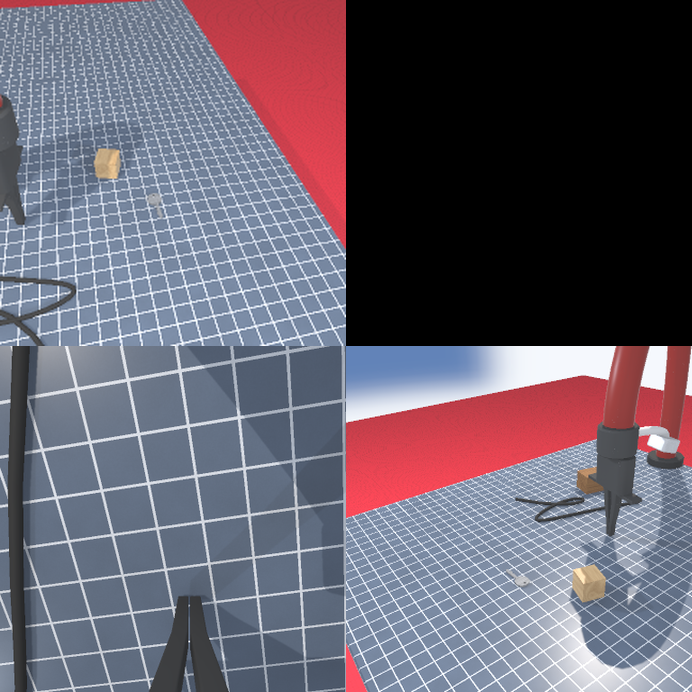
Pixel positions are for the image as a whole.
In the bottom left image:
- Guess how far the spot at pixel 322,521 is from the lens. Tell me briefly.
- Along the camera's viewing axis, the spot at pixel 322,521 is 6.0 in out.
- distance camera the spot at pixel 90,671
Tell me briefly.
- The range from the camera to the spot at pixel 90,671 is 7.4 in.
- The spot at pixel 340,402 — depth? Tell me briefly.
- The camera is separated from the spot at pixel 340,402 by 5.3 in.
